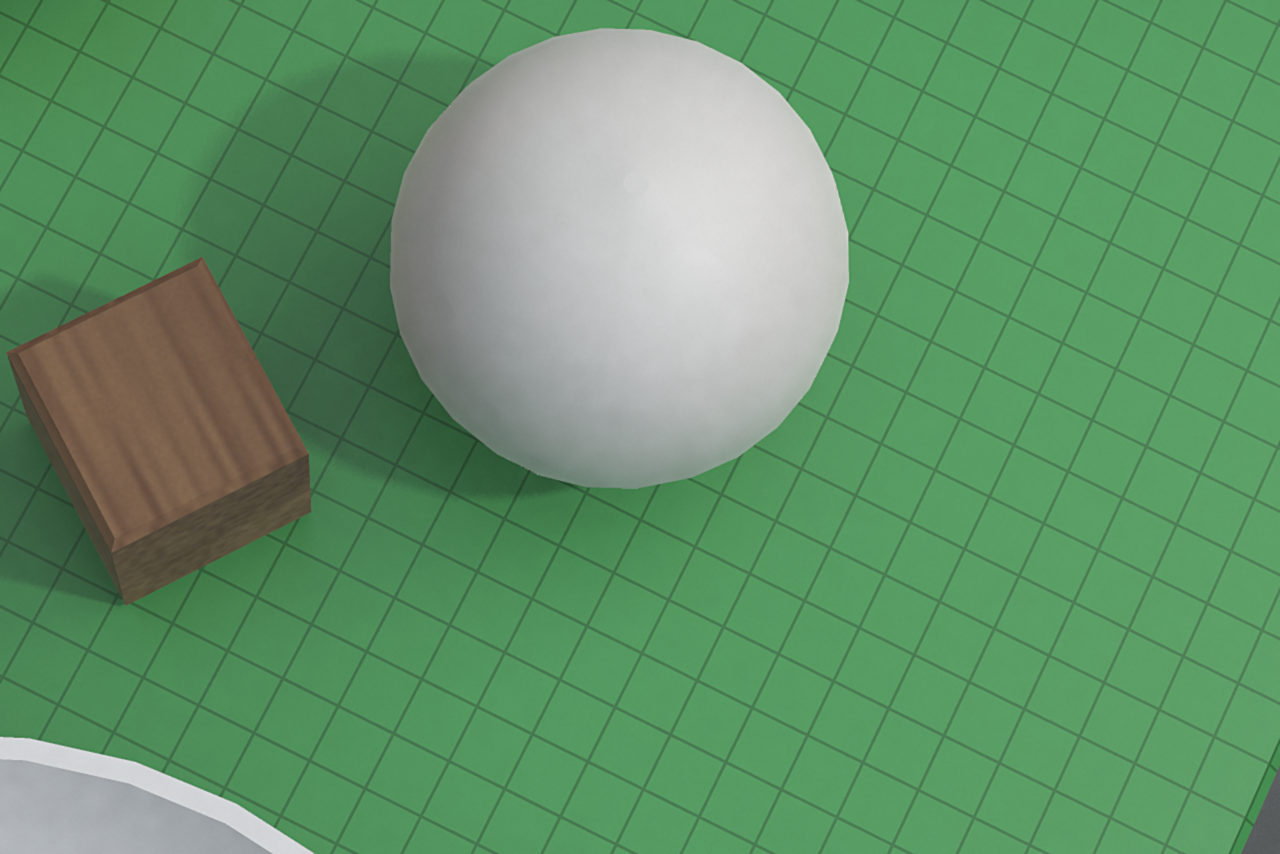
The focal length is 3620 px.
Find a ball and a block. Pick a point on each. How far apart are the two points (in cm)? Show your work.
Ball: pixel (618, 258), depth ≈ 49.3 cm
Block: pixel (163, 430), depth ≈ 51.1 cm
Offset in the image plane ≈ 6.8 cm
Depth offset = 51.1 - 49.3 = 1.8 cm
Distance = √(offset in the image plane² + depth offset²) = √(6.8² + 1.8²) = 7.0 cm
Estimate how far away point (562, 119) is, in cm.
49.9
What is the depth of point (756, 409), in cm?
51.0
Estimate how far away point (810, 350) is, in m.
0.512
